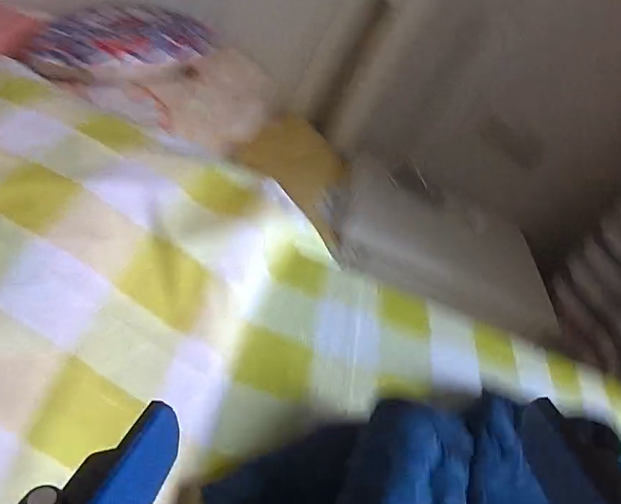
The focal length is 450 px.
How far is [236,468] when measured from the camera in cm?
25.7

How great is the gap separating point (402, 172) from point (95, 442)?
101.3cm

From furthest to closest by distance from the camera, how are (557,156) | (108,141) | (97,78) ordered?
(557,156)
(97,78)
(108,141)

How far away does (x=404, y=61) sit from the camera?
3.223ft

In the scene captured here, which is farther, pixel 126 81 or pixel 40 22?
pixel 40 22

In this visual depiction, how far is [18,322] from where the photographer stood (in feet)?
0.696

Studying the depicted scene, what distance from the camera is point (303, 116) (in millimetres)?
1072

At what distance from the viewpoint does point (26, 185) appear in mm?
276

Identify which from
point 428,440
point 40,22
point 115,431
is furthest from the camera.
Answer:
point 40,22

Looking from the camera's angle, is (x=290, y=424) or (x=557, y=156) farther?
(x=557, y=156)

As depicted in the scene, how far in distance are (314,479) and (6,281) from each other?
22.4 centimetres

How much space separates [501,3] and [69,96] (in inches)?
36.45

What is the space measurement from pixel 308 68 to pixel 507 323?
0.731 metres

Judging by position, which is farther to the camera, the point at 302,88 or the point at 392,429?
the point at 302,88

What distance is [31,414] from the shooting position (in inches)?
7.33

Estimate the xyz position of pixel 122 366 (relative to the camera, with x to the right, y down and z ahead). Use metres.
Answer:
(-0.110, 0.064, 0.237)

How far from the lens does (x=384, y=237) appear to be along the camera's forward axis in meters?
0.851

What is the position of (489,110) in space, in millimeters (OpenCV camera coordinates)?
(437, -362, 1016)

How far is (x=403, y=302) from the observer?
1.503 feet

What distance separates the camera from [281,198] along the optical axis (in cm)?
44.1

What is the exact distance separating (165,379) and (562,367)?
1.542 feet

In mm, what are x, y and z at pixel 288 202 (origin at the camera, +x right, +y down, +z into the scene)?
(-22, -49, 445)

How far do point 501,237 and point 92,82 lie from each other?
39.22 inches
